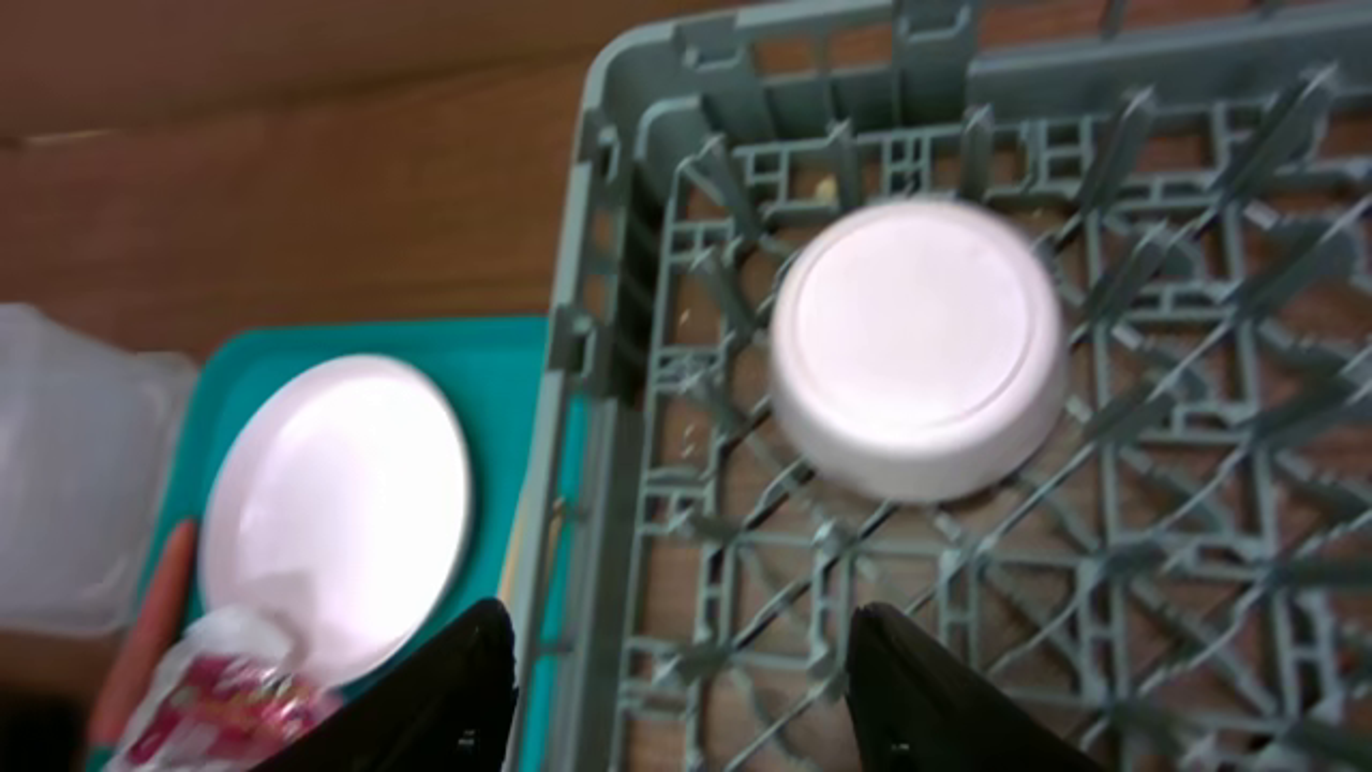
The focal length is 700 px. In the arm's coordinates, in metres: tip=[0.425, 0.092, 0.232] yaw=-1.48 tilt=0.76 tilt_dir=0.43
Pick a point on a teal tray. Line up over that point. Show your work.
Teal tray: pixel (479, 354)
Where the gripper would land: (839, 602)
Gap right in the picture: about -0.205 m
Gap up in the picture: about 0.137 m
Picture right, in the arm's axes = (cos(yaw), sin(yaw)) = (cos(-1.48), sin(-1.48)) = (0.091, -0.996)
Picture up, in the arm's axes = (-sin(yaw), cos(yaw)) = (0.996, 0.091)
Move = gap right * picture right + gap up * picture up = -0.205 * (0.091, -0.996) + 0.137 * (0.996, 0.091) = (0.118, 0.217) m
New position = tip + move = (0.425, 0.092) + (0.118, 0.217) = (0.543, 0.309) m
Length of the move = sqrt(0.118^2 + 0.217^2) = 0.247 m
Lined up before the move (within 0.02 m)? 0.247 >= 0.02, so no
